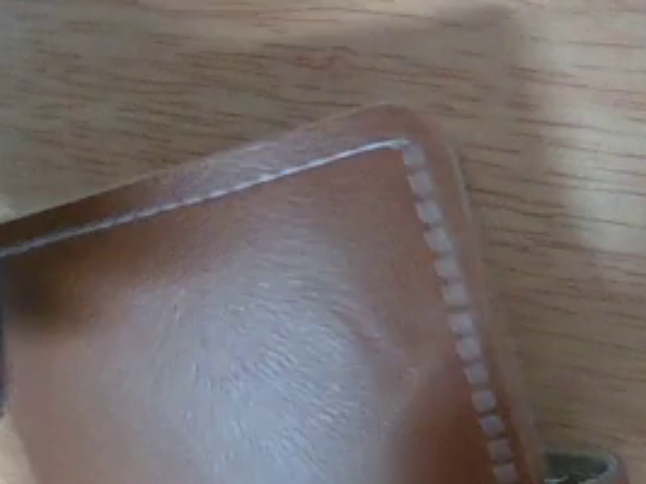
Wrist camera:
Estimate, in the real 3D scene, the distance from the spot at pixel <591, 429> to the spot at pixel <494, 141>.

Roughly 3cm in a straight line.

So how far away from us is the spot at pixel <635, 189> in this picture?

Roughly 10cm from the viewpoint.

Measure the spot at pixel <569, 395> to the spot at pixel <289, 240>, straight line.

Looks like 4cm.

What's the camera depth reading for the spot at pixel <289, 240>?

That's 11cm.

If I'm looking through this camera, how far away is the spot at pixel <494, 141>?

I'd estimate 10cm.

